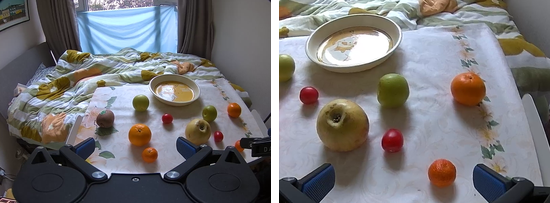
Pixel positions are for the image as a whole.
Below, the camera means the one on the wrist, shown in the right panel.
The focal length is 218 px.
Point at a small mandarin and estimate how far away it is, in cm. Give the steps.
Pixel: (442, 172)
Opposite edges: (427, 173), (456, 173)
Span in pixels = 456 − 427 = 29 px
Actual span ≈ 3.5 cm
Distance from the camera = focal length × actual span ÷ span in pixels = 218 × 3.5 ÷ 29 = 26.3 cm
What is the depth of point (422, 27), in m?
0.846
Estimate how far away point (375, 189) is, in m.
0.261
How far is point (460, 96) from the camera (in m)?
0.331
